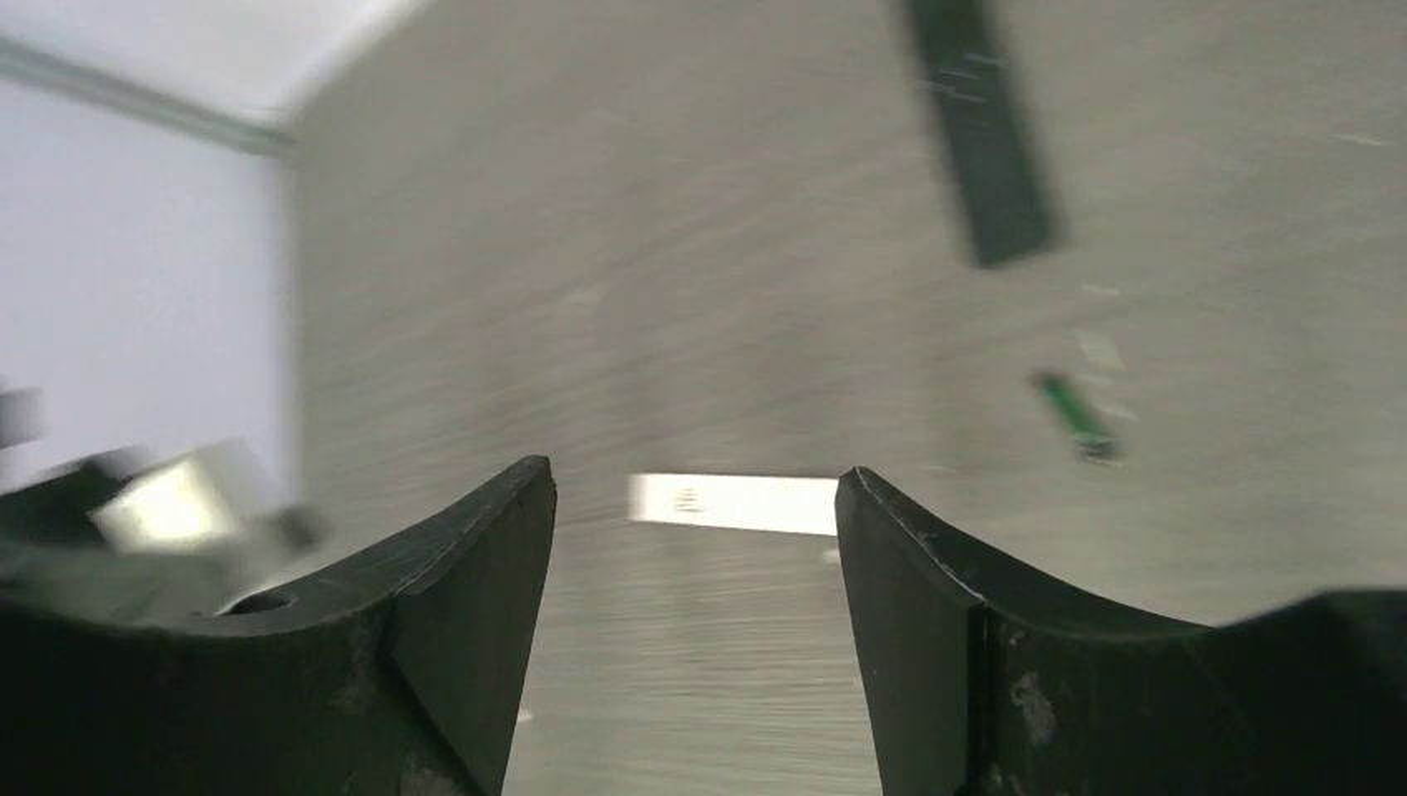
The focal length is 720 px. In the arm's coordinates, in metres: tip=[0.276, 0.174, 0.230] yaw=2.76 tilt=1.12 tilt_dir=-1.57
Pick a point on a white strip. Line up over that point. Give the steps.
White strip: pixel (720, 501)
Going straight down, the gripper lands at: (995, 482)
Error right in the picture ≈ -0.148 m
Error up in the picture ≈ -0.011 m
Picture right, in the arm's axes = (cos(yaw), sin(yaw)) = (cos(2.76), sin(2.76)) = (-0.928, 0.372)
Picture up, in the arm's axes = (-sin(yaw), cos(yaw)) = (-0.372, -0.928)
Move = error right × picture right + error up × picture up = -0.148 × (-0.928, 0.372) + (-0.011) × (-0.372, -0.928) = (0.141, -0.045) m
New position = tip + move = (0.276, 0.174) + (0.141, -0.045) = (0.417, 0.129) m
Length of the move = √(0.141² + (-0.045)²) = 0.148 m
Lined up already (within 0.02 m)? 0.148 ≥ 0.02, so no
